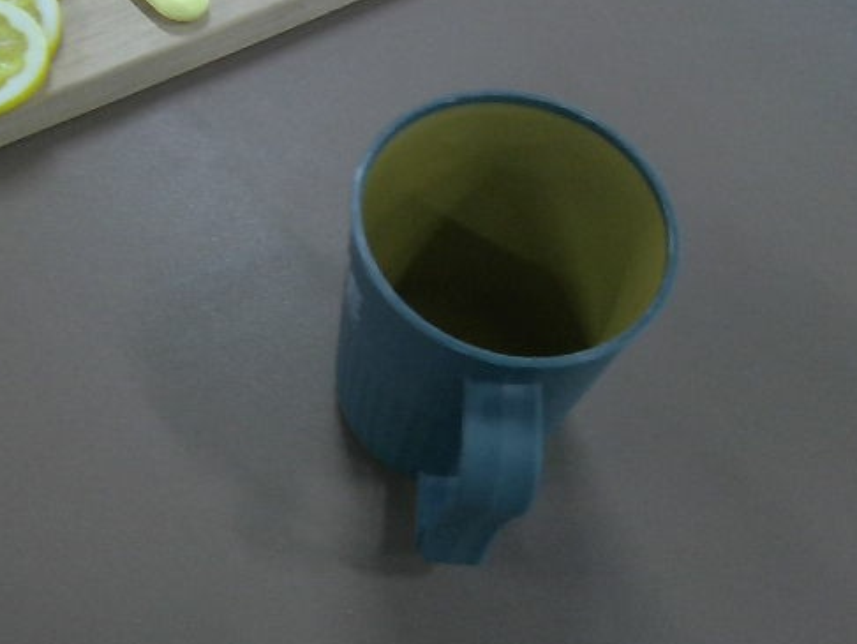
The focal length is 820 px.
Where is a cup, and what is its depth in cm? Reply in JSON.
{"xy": [514, 246], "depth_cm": 26.2}
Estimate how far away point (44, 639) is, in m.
0.22
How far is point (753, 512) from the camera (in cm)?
27.0
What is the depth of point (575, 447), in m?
0.27
